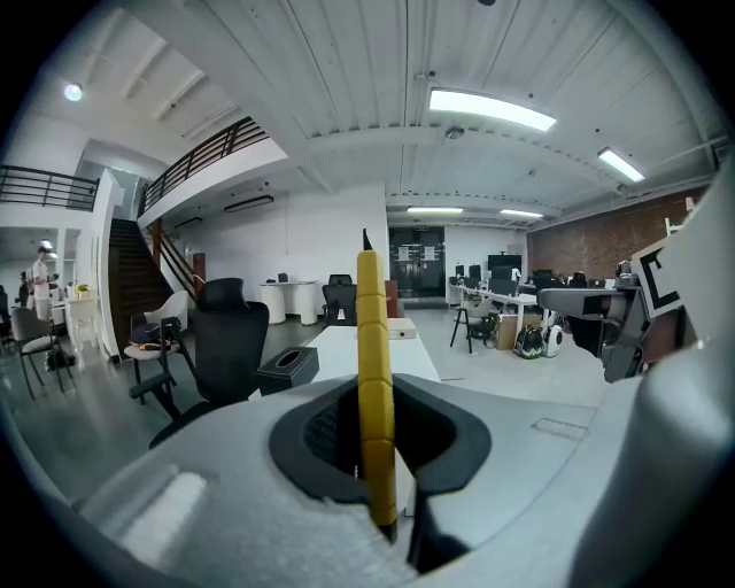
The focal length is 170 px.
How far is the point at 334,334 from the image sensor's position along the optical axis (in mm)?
1020

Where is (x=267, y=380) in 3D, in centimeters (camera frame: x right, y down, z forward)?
(-29.7, 26.6, 41.8)

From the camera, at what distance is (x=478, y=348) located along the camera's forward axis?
226.9 cm

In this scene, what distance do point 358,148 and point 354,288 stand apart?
1.999 meters

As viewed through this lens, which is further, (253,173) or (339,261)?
(339,261)

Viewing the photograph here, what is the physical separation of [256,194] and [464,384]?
4586 millimetres

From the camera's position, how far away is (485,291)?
2968mm

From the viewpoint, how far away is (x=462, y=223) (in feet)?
14.524

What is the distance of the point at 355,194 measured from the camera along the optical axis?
2.972 metres

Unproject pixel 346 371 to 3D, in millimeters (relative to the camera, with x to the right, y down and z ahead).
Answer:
(-92, 315, 611)

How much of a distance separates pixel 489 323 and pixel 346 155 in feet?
11.514

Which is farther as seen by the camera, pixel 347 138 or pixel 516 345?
pixel 516 345

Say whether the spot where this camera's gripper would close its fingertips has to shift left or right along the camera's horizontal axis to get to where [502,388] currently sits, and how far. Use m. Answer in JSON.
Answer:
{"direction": "right", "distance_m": 1.321}

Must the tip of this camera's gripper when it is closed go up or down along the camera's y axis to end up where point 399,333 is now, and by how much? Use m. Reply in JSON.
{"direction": "down", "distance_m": 0.197}

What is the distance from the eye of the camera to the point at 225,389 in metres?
0.652

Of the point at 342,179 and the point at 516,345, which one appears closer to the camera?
the point at 516,345

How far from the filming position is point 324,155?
2120 millimetres

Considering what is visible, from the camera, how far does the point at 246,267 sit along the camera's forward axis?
3330 mm

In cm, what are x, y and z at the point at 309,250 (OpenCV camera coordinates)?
(-116.8, -71.2, 316.2)

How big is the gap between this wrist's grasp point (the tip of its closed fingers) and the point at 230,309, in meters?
0.936

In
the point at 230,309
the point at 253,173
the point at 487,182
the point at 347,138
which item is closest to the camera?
the point at 230,309

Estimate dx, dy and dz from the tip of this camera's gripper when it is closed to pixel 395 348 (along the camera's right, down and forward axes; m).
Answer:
(0.114, 0.242, 0.702)

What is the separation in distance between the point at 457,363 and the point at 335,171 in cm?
343.6

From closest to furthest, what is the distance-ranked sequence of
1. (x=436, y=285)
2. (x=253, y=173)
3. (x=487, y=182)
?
(x=253, y=173), (x=487, y=182), (x=436, y=285)

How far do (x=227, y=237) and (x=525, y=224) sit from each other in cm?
835.2

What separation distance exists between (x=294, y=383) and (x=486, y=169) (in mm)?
3596

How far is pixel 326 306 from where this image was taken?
2.528 m
